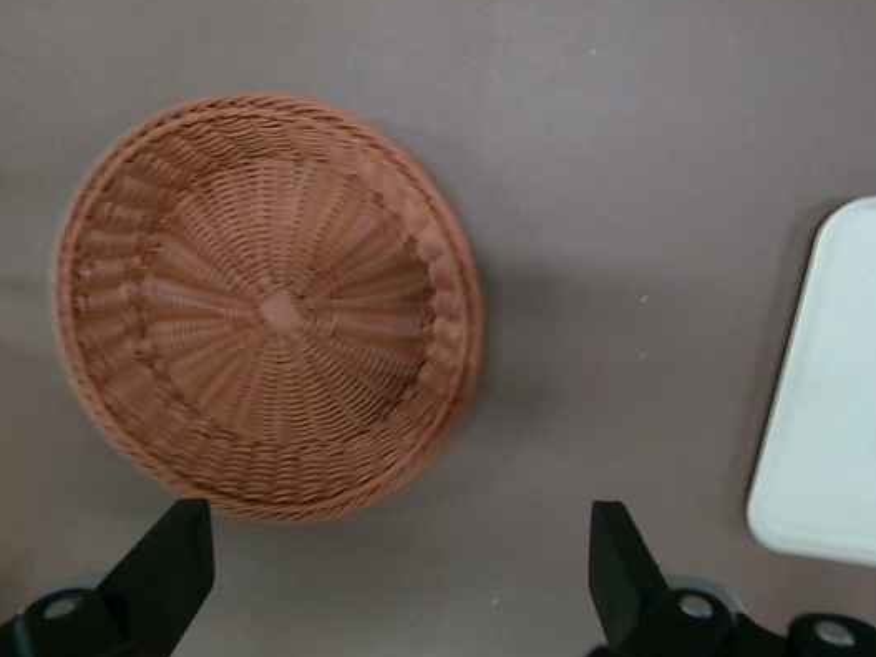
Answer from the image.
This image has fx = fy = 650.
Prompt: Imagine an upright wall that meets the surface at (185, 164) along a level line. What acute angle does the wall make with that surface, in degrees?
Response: 33

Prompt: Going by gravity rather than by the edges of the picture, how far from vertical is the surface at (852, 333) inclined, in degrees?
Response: 89

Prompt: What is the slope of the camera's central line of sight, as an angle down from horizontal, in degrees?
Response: 74

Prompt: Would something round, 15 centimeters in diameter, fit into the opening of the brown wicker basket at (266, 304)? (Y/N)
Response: Y

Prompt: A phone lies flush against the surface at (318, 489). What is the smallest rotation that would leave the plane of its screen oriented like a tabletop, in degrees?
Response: 60

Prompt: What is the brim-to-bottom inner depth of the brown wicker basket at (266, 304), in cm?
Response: 4

